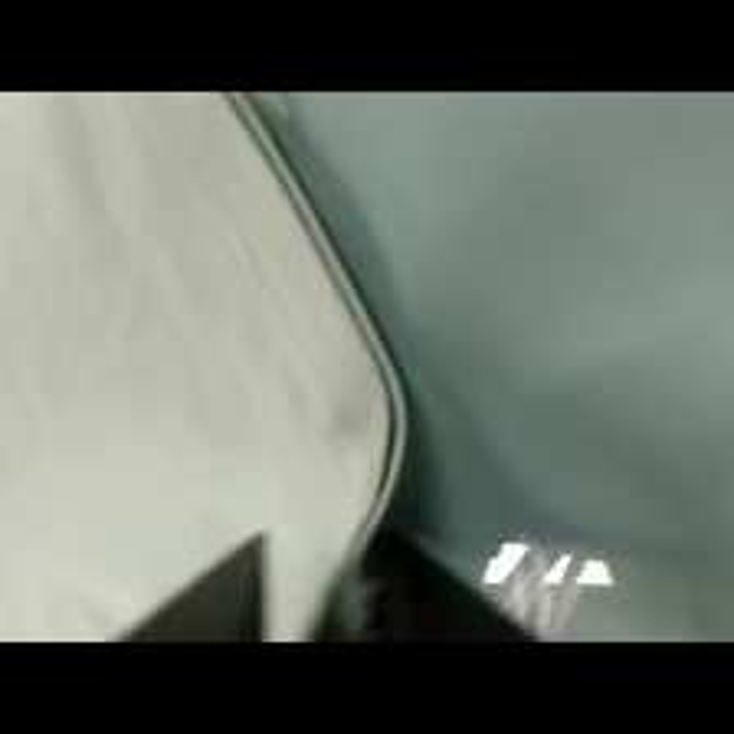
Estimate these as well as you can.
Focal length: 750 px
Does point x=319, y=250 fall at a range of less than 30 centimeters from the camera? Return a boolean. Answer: True
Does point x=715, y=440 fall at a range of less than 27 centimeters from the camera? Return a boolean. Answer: True
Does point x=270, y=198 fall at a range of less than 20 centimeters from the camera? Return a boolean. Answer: True
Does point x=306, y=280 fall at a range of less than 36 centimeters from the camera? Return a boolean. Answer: True
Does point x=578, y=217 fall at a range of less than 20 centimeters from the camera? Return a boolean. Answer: True
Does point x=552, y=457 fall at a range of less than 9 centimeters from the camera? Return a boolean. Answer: False
